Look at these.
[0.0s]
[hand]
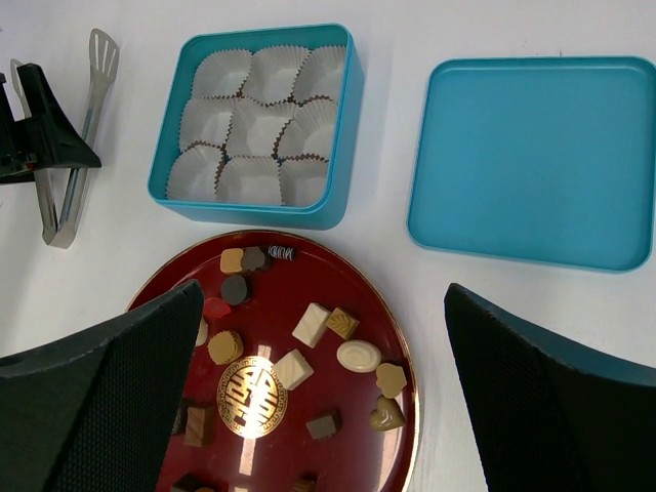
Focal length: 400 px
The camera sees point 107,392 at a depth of 8.6 centimetres.
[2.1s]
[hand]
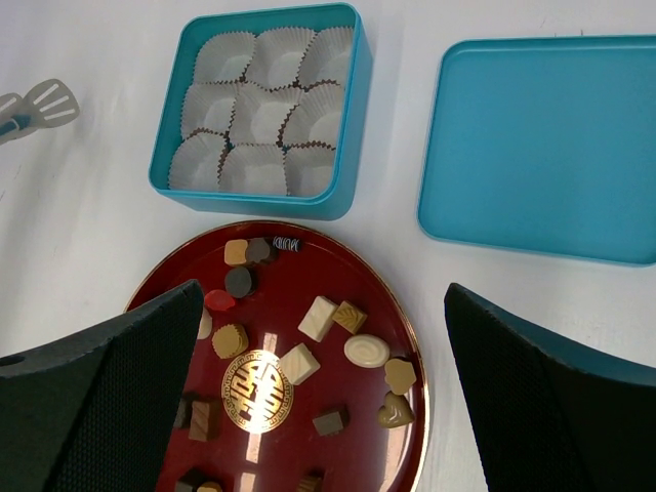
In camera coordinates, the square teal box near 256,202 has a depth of 34.1 centimetres.
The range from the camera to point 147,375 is 10.5 centimetres.
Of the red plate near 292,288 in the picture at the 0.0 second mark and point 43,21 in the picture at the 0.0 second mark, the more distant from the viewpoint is point 43,21 in the picture at the 0.0 second mark.
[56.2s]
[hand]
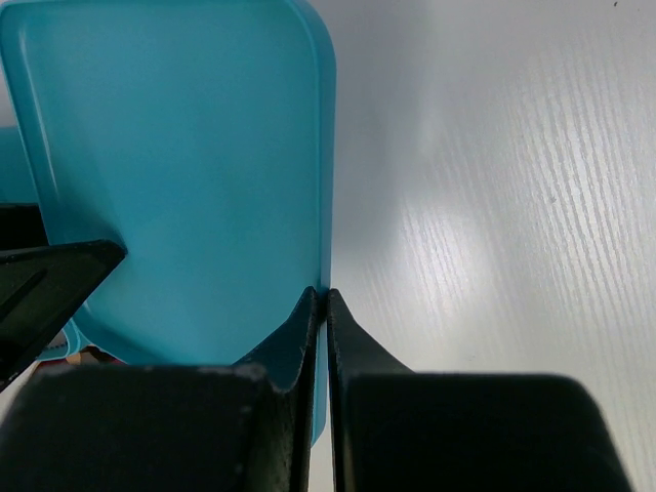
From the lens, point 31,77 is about 18.3 centimetres away.
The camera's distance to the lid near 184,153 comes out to 16.9 centimetres.
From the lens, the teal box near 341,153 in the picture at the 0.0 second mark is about 35.1 centimetres away.
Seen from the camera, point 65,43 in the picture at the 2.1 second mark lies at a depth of 52.9 centimetres.
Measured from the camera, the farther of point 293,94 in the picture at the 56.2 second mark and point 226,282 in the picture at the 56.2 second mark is point 226,282 in the picture at the 56.2 second mark.
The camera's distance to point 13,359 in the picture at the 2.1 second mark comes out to 7.9 centimetres.
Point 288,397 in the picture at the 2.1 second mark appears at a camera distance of 34.5 centimetres.
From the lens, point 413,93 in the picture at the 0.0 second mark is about 39.0 centimetres away.
